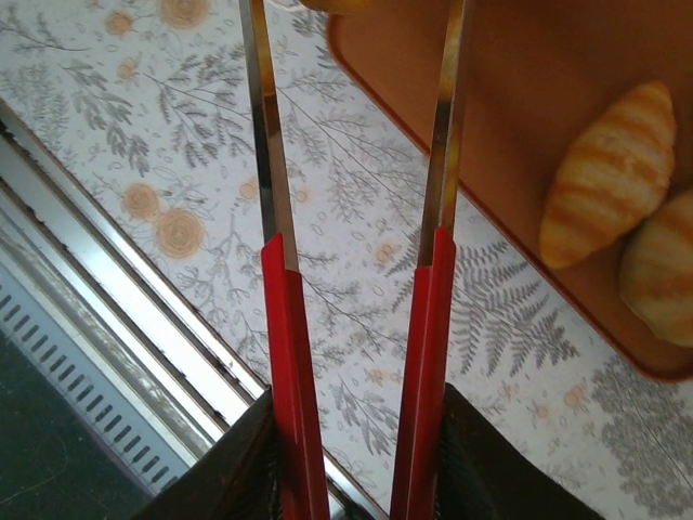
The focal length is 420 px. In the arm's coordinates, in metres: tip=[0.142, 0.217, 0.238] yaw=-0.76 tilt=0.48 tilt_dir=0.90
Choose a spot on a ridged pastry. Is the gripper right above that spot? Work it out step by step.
Ridged pastry: at (610, 173)
Where the gripper would land: (368, 309)
Gap right in the image ≈ 0.155 m
Gap up in the image ≈ 0.088 m
Image right, in the arm's axes = (cos(yaw), sin(yaw)) = (cos(-0.76), sin(-0.76)) = (0.725, -0.689)
Image up, in the arm's axes = (-sin(yaw), cos(yaw)) = (0.689, 0.725)
Move = gap right · image right + gap up · image up = 0.155 · (0.725, -0.689) + 0.088 · (0.689, 0.725) = (0.173, -0.043) m
New position = tip + move = (0.142, 0.217) + (0.173, -0.043) = (0.315, 0.174) m
Distance to move = √(0.173² + (-0.043)²) = 0.178 m
Lined up (within 0.02 m)? 0.178 ≥ 0.02, so no
